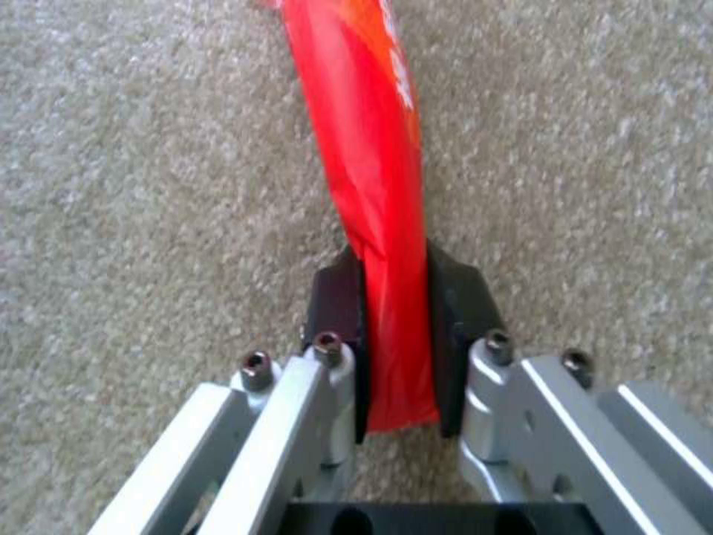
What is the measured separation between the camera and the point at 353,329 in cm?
9.1

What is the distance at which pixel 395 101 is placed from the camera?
10.3 cm

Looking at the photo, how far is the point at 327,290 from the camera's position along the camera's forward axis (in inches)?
4.04

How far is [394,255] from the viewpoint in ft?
0.34

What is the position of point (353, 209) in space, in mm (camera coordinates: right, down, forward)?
(-1, -13, 106)

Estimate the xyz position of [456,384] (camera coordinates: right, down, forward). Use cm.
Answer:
(2.5, 2.2, 9.0)

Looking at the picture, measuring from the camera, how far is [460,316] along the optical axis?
0.09 m

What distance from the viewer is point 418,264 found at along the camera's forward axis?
109 mm

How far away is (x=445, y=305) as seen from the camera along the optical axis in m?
0.10

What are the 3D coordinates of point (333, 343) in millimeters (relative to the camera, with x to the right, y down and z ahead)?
(-6, 13, 85)

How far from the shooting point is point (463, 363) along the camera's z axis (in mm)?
89

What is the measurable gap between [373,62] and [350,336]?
59mm

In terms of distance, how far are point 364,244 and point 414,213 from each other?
1.6 centimetres

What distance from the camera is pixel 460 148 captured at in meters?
0.14
